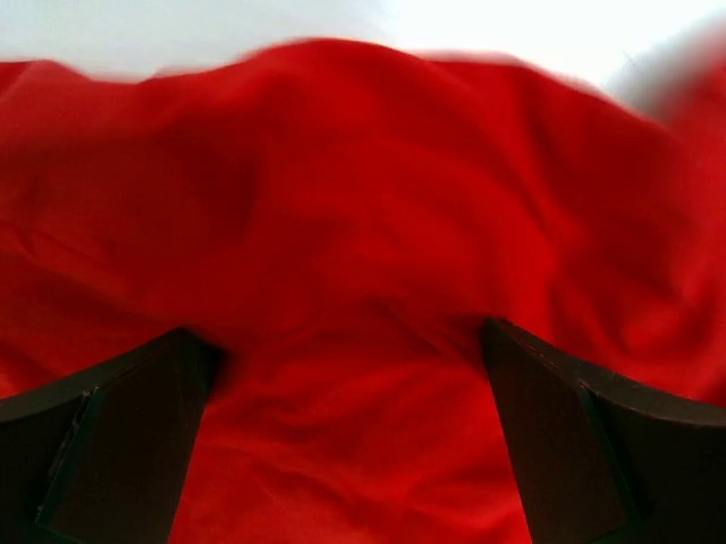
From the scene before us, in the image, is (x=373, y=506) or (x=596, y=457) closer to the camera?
(x=596, y=457)

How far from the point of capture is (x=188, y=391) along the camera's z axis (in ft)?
0.415

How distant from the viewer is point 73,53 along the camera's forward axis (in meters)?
0.119

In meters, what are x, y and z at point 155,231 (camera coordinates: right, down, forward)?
(-0.060, -0.013, 0.125)

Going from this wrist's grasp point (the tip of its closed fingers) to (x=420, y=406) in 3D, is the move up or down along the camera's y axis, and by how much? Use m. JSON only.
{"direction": "down", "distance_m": 0.026}

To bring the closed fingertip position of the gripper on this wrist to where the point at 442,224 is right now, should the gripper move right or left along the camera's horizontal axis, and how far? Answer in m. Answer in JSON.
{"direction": "right", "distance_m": 0.028}

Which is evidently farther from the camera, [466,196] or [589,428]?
[466,196]

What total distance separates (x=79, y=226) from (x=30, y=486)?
0.078m

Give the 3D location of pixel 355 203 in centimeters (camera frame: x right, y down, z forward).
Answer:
(-0.3, -2.1, 12.5)

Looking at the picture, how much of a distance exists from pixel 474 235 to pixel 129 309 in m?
0.103

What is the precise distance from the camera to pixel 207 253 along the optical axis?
0.127m

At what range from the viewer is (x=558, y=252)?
13.9cm

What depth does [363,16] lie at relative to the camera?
4.65 inches

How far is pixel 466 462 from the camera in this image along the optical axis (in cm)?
15.1

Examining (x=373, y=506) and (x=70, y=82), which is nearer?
(x=70, y=82)

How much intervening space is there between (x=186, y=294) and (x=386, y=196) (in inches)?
2.52

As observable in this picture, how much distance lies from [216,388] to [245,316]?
28mm

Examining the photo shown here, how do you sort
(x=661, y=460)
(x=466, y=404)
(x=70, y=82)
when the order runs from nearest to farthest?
1. (x=661, y=460)
2. (x=70, y=82)
3. (x=466, y=404)

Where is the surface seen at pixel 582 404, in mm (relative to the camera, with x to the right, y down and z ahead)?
(41, 24, 83)

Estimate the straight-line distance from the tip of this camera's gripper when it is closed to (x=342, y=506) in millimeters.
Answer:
63

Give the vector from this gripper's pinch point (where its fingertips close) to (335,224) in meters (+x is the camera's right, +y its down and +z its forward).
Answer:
(-0.003, -0.031, -0.025)

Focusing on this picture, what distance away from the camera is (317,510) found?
0.154m

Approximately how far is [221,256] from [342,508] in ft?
0.316

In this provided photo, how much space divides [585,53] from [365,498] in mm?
154

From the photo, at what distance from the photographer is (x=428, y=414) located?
0.477 feet

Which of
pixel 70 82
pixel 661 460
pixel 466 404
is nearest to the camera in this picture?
pixel 661 460

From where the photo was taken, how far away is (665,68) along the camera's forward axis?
0.409ft
